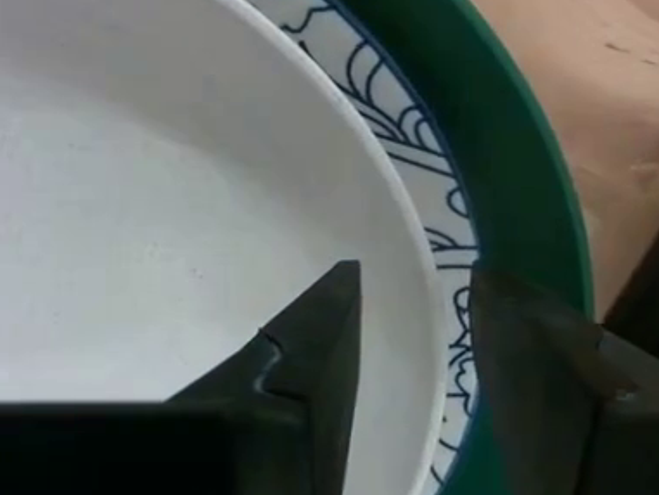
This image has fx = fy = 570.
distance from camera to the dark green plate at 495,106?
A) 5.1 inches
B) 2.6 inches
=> A)
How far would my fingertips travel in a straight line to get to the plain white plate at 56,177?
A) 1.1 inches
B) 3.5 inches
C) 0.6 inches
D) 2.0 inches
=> B)
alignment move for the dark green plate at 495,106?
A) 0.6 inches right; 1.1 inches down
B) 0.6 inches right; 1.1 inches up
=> B)
